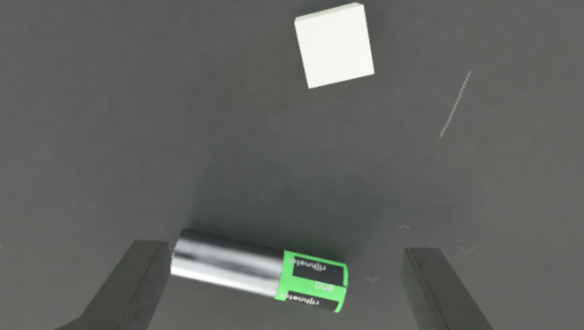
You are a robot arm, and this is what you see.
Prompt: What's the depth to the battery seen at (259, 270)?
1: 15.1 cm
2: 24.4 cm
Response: 1: 15.1 cm

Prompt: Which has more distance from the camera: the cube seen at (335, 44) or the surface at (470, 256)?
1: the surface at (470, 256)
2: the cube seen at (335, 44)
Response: 1: the surface at (470, 256)

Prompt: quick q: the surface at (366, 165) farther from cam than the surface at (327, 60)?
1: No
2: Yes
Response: 2: Yes

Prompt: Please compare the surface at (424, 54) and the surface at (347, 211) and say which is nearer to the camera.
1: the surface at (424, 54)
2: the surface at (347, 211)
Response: 1: the surface at (424, 54)

